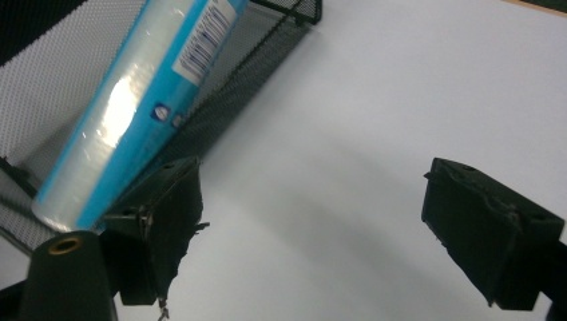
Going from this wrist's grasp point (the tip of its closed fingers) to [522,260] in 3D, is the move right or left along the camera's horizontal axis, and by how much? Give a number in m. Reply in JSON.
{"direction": "right", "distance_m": 0.042}

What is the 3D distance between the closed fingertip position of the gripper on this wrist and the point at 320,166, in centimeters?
13.5

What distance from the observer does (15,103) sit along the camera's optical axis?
298 millimetres

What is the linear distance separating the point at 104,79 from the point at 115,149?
0.153 feet

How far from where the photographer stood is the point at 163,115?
0.644 feet

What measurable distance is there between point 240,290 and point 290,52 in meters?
0.230

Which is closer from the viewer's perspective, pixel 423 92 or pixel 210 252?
pixel 210 252

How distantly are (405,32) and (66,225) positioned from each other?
336 millimetres

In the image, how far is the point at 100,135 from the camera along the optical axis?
0.186m

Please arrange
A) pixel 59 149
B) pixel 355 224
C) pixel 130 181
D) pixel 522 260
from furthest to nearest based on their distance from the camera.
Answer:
1. pixel 59 149
2. pixel 355 224
3. pixel 130 181
4. pixel 522 260

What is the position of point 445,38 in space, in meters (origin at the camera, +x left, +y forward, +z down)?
(-0.163, 0.288, -0.122)

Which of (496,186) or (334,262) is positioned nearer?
(496,186)

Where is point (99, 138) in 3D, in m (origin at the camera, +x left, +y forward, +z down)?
(0.118, 0.186, -0.014)

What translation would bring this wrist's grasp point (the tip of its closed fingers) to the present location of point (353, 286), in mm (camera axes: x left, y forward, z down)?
(-41, 93, 83)

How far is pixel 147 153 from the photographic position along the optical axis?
0.197m

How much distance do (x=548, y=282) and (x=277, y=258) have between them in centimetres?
17.5

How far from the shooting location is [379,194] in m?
0.231

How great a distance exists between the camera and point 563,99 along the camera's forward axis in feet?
0.810

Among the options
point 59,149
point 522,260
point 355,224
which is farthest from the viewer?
point 59,149

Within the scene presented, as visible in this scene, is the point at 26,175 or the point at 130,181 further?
the point at 26,175

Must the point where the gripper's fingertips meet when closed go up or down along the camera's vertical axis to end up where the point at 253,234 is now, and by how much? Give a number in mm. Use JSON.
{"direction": "down", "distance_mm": 52}

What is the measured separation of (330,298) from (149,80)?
0.192 metres

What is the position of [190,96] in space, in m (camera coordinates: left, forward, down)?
(0.067, 0.209, -0.046)

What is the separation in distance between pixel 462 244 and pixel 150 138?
0.185 meters

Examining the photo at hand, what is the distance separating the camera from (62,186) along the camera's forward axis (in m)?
0.186

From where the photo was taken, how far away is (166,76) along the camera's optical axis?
19.1cm

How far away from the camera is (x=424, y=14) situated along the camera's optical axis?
0.305 m
